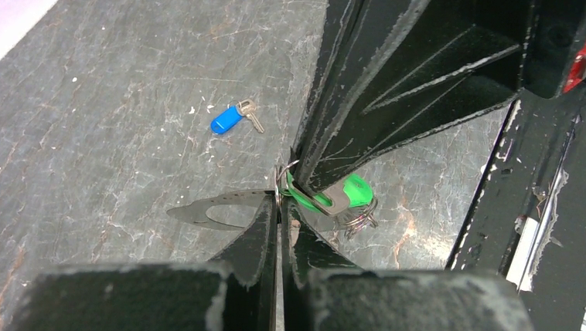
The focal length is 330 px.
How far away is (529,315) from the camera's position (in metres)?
0.314

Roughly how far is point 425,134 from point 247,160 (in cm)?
30.2

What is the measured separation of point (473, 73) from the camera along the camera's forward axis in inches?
4.57

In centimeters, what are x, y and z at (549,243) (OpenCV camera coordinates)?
(25.2, 7.7, 33.4)

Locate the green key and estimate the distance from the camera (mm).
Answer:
(353, 191), 160 mm

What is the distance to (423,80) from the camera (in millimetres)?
102

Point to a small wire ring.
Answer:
(361, 221)

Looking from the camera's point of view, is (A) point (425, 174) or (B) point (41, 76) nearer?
(A) point (425, 174)

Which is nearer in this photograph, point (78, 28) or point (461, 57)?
point (461, 57)

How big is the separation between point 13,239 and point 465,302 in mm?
521

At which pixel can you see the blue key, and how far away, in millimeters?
(228, 119), 420 millimeters

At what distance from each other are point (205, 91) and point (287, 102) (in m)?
0.116

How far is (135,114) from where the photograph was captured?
0.446 m

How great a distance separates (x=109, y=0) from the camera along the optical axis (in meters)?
0.535

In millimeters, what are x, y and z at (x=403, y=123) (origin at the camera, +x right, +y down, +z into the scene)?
(40, -15, 120)

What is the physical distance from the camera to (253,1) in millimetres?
497

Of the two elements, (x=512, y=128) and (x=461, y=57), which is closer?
(x=461, y=57)

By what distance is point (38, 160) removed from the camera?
1.433ft

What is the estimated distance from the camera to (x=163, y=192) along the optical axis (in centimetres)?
40.0

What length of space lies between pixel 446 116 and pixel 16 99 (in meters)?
0.596
